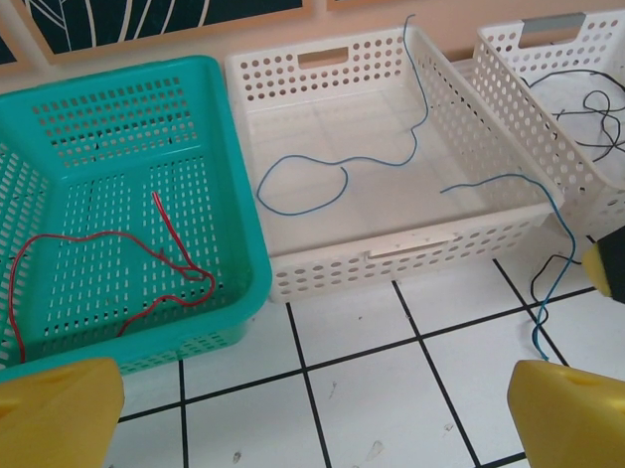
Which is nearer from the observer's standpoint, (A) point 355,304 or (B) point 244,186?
(B) point 244,186

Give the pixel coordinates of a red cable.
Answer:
(114, 233)

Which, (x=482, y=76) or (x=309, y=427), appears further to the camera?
(x=482, y=76)

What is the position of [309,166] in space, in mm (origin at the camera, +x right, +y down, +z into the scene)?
(-4, -80, 470)

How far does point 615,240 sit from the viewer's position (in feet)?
0.74

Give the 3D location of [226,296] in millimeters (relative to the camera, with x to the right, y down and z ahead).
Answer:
(-80, 58, 362)

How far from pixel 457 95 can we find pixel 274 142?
22.2cm

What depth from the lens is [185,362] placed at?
0.33m

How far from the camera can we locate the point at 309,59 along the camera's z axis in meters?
0.51

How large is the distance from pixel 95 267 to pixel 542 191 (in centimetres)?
42.1

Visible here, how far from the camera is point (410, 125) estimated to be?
1.652 feet

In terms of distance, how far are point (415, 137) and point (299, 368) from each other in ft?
1.03

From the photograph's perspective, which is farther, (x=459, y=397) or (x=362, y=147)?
(x=362, y=147)

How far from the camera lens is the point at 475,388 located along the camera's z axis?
0.30m

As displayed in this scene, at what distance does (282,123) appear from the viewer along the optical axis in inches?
20.68

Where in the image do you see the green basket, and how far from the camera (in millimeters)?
(233, 194), 319 millimeters

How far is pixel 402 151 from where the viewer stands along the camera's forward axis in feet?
1.56

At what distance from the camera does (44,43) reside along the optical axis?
1.480 feet

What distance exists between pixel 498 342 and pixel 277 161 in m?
0.31
